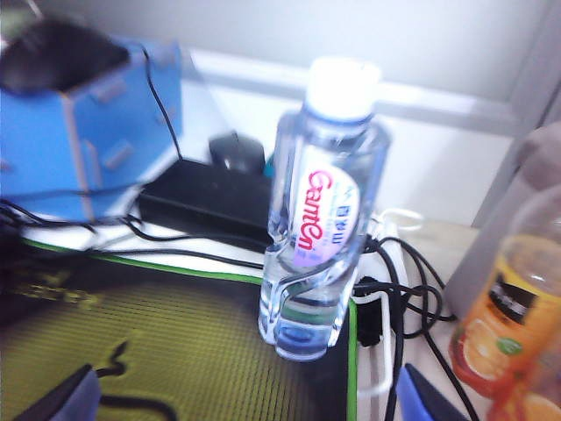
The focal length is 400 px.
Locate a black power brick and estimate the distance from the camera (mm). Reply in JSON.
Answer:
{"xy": [206, 197], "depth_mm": 355}

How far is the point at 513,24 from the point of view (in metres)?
0.396

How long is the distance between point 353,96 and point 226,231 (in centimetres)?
20.0

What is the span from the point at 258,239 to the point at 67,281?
0.147m

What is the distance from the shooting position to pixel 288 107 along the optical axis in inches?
18.75

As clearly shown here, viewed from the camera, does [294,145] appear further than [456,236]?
No

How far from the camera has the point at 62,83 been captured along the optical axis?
0.965 ft

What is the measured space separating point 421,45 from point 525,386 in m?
0.332

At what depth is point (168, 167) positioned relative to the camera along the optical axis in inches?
15.22

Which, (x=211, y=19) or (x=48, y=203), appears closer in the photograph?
(x=48, y=203)

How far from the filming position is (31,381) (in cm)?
23.3

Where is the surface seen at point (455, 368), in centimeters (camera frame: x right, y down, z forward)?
(14.2, 13.3, 33.4)

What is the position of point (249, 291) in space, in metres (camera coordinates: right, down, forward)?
(-0.028, 0.063, 0.305)

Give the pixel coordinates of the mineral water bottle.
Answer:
(320, 211)

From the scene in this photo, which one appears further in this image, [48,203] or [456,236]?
[456,236]

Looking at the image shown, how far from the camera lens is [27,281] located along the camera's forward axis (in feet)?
0.961

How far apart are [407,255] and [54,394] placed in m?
0.399

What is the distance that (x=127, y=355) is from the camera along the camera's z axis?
253 mm

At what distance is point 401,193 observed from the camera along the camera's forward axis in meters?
0.501
